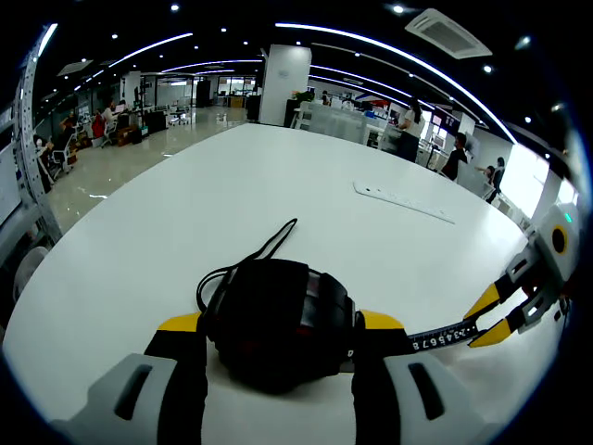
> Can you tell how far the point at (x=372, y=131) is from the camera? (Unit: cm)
295.0 cm.
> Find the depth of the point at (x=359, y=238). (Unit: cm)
25.4 cm.
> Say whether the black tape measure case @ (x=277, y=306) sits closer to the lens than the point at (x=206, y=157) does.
Yes.
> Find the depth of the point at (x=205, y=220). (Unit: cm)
23.7 cm.
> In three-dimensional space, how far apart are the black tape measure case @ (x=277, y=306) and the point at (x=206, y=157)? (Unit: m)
0.438 m.
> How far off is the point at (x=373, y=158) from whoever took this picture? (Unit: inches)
26.7 in.
